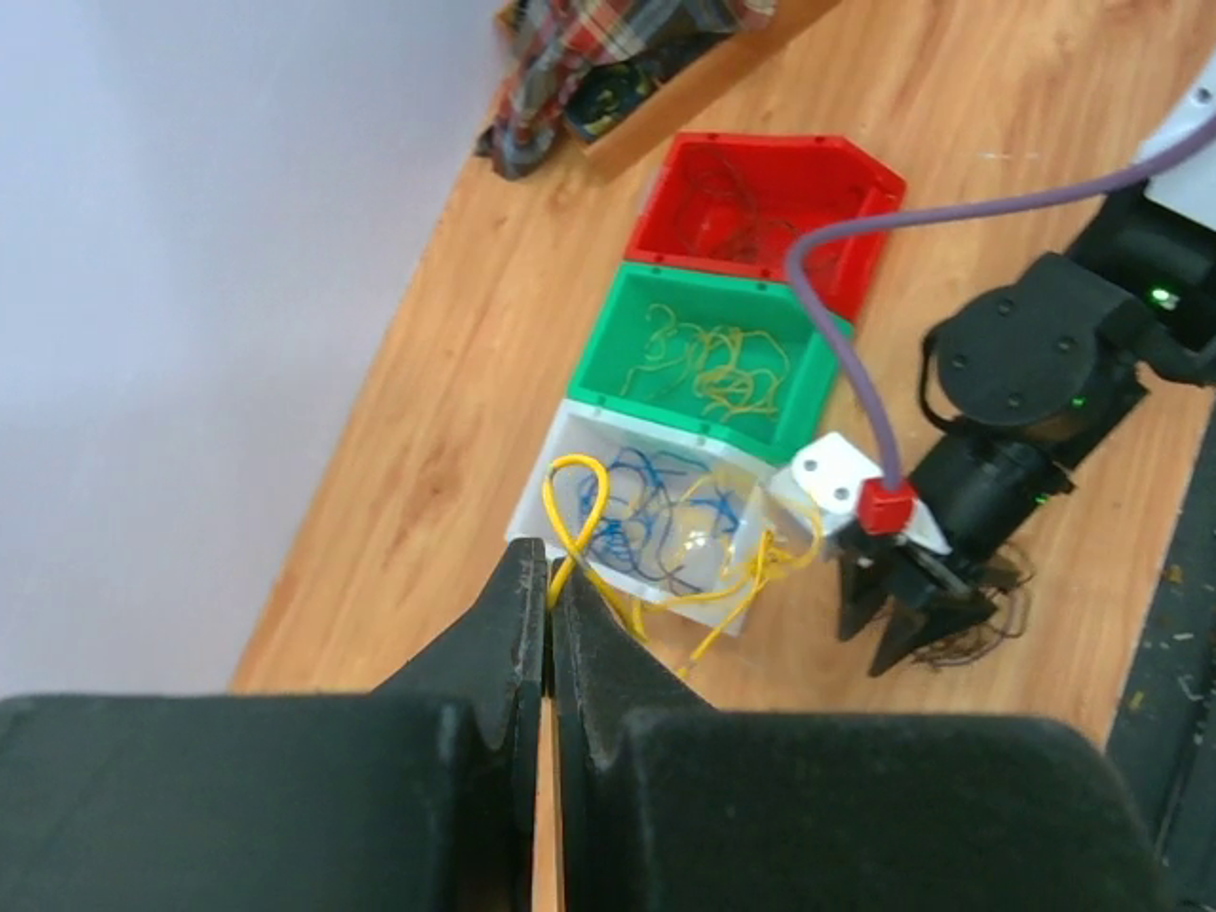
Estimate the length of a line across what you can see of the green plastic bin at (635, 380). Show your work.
Physical size ~ 18.3 cm
Edges: (600, 316), (828, 391)
Size in pixels = sqrt((828 - 600)**2 + (391 - 316)**2) = 240 px
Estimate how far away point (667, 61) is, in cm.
72.9
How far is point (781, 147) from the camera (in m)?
0.621
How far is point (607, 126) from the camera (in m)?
0.746
